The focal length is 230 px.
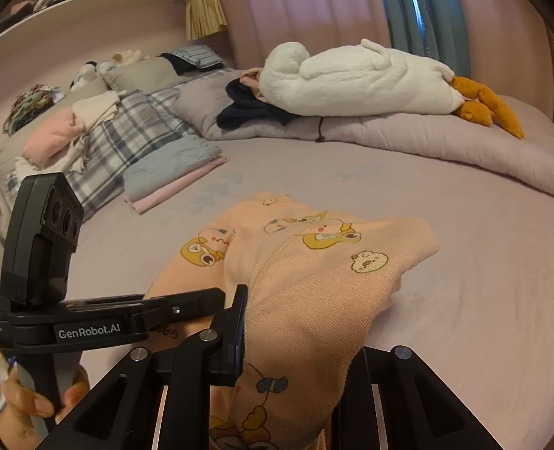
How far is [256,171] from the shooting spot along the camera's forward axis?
0.47 meters

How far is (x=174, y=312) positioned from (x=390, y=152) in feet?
1.61

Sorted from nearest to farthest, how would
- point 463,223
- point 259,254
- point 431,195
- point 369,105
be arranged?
point 259,254
point 463,223
point 431,195
point 369,105

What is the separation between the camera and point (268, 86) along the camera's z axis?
47.8 centimetres

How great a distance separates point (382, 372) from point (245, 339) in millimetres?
51

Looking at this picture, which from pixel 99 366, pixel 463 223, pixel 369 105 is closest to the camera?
pixel 99 366

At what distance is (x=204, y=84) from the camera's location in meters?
0.73

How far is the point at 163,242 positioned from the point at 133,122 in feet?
1.79

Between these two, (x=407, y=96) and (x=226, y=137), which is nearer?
(x=407, y=96)

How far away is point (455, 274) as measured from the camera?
7.55 inches

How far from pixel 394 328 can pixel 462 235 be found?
165mm

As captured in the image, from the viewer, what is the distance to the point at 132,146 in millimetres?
595

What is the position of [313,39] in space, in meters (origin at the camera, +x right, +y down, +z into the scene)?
(0.198, -0.980, 0.929)

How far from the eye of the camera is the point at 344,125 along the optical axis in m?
0.49

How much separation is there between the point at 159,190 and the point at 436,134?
1.981ft

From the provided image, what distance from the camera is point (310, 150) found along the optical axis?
508 mm

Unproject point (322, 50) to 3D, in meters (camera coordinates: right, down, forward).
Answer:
(0.245, -0.912, 0.947)

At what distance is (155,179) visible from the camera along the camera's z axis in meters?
0.46

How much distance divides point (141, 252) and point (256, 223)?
260mm

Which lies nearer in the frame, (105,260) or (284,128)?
(105,260)

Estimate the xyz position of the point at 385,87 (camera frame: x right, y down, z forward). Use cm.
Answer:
(22.9, -29.2, 38.9)

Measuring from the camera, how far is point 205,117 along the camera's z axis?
0.70 metres
